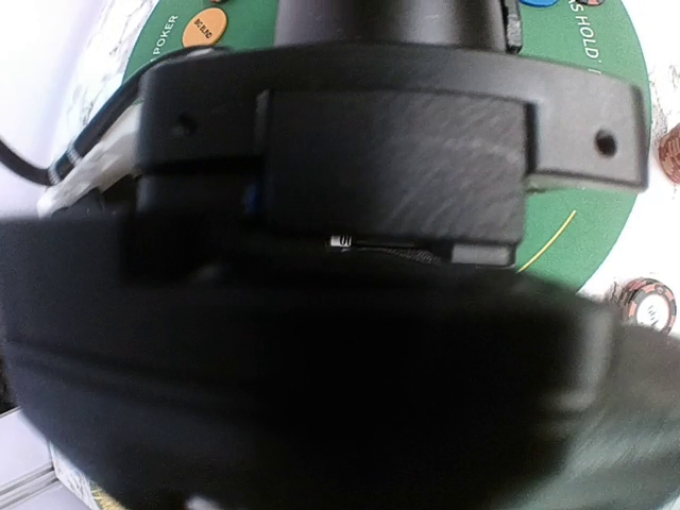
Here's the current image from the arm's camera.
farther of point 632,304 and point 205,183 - point 632,304
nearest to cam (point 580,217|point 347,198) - point 347,198
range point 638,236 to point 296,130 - 10.1 inches
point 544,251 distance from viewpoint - 8.2 inches
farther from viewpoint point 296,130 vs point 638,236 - point 638,236
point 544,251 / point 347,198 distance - 8.4 inches
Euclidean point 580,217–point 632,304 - 2.6 inches
